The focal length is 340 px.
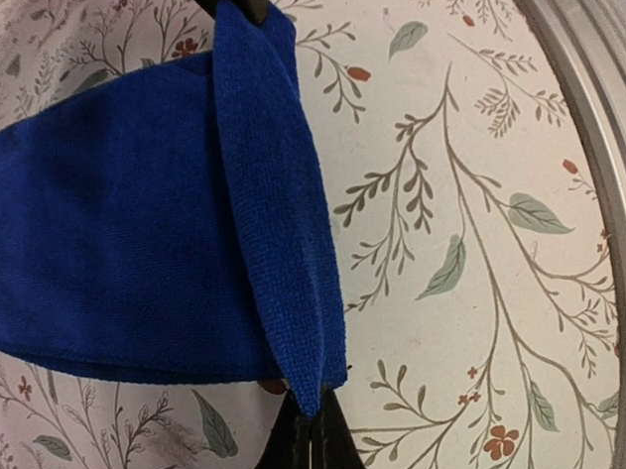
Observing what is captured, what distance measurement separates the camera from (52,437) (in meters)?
0.124

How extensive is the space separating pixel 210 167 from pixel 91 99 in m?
0.081

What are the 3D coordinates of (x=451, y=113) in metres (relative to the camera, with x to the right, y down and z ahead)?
(0.059, -0.051, 0.129)

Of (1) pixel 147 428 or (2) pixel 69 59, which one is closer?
(1) pixel 147 428

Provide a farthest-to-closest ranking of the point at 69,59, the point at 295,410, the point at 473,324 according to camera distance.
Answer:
the point at 69,59 > the point at 473,324 > the point at 295,410

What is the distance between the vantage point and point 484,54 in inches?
5.20

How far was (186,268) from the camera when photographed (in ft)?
0.400

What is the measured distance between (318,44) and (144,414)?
0.186m

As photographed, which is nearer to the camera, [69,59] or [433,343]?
[433,343]

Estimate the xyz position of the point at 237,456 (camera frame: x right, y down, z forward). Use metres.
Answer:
(-0.030, 0.090, 0.115)

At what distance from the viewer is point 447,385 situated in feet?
0.367

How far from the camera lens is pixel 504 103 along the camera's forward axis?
0.417ft

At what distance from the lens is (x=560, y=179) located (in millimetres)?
119

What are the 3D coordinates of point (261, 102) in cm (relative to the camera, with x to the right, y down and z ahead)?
(-1.6, -4.1, 9.9)

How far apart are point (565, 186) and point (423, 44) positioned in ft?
0.301

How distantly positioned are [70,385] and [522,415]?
0.675ft

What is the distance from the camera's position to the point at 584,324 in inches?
4.25

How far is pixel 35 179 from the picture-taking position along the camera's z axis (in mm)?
132

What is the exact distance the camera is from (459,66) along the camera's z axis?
132 mm

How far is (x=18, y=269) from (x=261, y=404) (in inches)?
5.45

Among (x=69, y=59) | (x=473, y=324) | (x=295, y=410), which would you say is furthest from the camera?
(x=69, y=59)

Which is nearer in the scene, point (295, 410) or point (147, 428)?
point (295, 410)

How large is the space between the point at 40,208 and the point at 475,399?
8.40 inches
